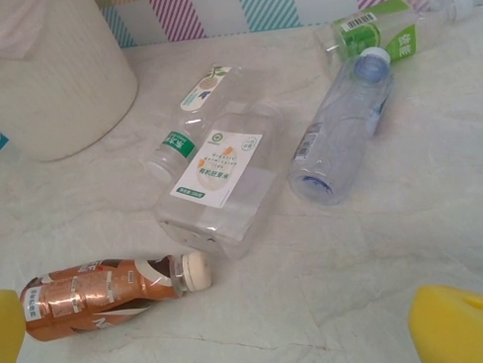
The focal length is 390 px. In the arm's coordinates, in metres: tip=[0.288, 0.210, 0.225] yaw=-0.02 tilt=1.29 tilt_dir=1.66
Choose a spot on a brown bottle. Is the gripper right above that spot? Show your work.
Brown bottle: pixel (99, 291)
Going straight down, the gripper lands: below the image
Error right in the image ~ -0.163 m
Error up in the image ~ 0.117 m
Image right, in the arm's axes = (cos(yaw), sin(yaw)) = (cos(-0.02), sin(-0.02)) = (1.000, -0.020)
Image up, in the arm's axes = (-sin(yaw), cos(yaw)) = (0.020, 1.000)
Move = error right * image right + error up * image up = -0.163 * (1.000, -0.020) + 0.117 * (0.020, 1.000) = (-0.161, 0.120) m
Target = tip + move = (0.288, 0.210) + (-0.161, 0.120) = (0.127, 0.330) m
Length of the move = sqrt((-0.161)**2 + 0.120**2) = 0.201 m
Lined up (within 0.02 m)? 0.201 >= 0.02, so no
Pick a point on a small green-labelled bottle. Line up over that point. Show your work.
Small green-labelled bottle: pixel (186, 124)
Going straight down, the gripper lands: below the image
Error right in the image ~ -0.091 m
Error up in the image ~ 0.303 m
Image right, in the arm's axes = (cos(yaw), sin(yaw)) = (cos(-0.02), sin(-0.02)) = (1.000, -0.020)
Image up, in the arm's axes = (-sin(yaw), cos(yaw)) = (0.020, 1.000)
Move = error right * image right + error up * image up = -0.091 * (1.000, -0.020) + 0.303 * (0.020, 1.000) = (-0.085, 0.305) m
Target = tip + move = (0.288, 0.210) + (-0.085, 0.305) = (0.203, 0.515) m
Length of the move = sqrt((-0.085)**2 + 0.305**2) = 0.317 m
Lined up to begin with (within 0.02 m)? 0.317 >= 0.02, so no
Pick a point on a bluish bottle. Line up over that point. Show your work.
Bluish bottle: pixel (341, 125)
Going straight down, the gripper lands: below the image
Error right in the image ~ 0.062 m
Error up in the image ~ 0.228 m
Image right, in the arm's axes = (cos(yaw), sin(yaw)) = (cos(-0.02), sin(-0.02)) = (1.000, -0.020)
Image up, in the arm's axes = (-sin(yaw), cos(yaw)) = (0.020, 1.000)
Move = error right * image right + error up * image up = 0.062 * (1.000, -0.020) + 0.228 * (0.020, 1.000) = (0.067, 0.227) m
Target = tip + move = (0.288, 0.210) + (0.067, 0.227) = (0.355, 0.437) m
Length of the move = sqrt(0.067**2 + 0.227**2) = 0.237 m
Lined up to begin with (within 0.02 m)? 0.237 >= 0.02, so no
